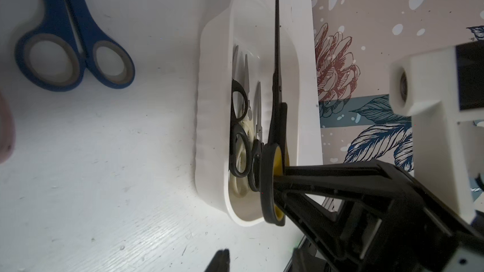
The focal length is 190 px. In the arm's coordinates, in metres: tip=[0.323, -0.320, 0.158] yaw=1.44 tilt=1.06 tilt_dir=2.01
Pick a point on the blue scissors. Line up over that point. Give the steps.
Blue scissors: at (53, 30)
Going straight down, the gripper lands at: (132, 209)
Error right in the picture ≈ -0.053 m
Error up in the picture ≈ 0.125 m
Picture right, in the arm's axes = (cos(yaw), sin(yaw)) = (cos(1.44), sin(1.44)) = (0.130, 0.991)
Picture up, in the arm's axes = (-sin(yaw), cos(yaw)) = (-0.991, 0.130)
Move = error right × picture right + error up × picture up = -0.053 × (0.130, 0.991) + 0.125 × (-0.991, 0.130) = (-0.131, -0.036) m
New position = tip + move = (0.323, -0.320) + (-0.131, -0.036) = (0.192, -0.356) m
Length of the move = √((-0.131)² + (-0.036)²) = 0.136 m
Lined up already (within 0.02 m)? 0.136 ≥ 0.02, so no
